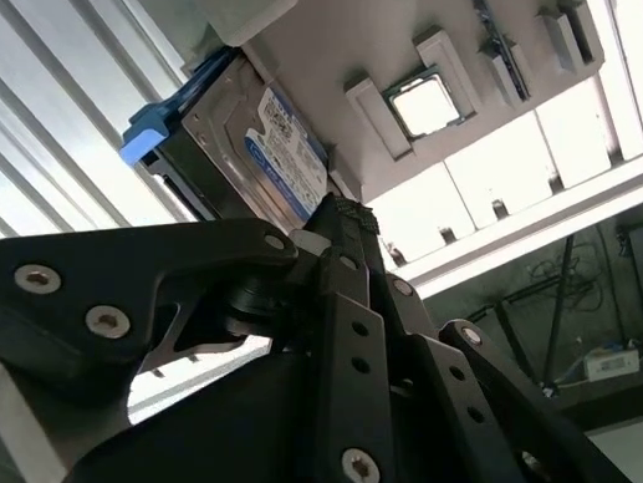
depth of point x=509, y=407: 10.3 cm.
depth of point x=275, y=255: 10.7 cm.
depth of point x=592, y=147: 32.8 cm.
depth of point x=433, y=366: 9.3 cm.
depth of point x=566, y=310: 143.3 cm.
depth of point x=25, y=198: 34.9 cm.
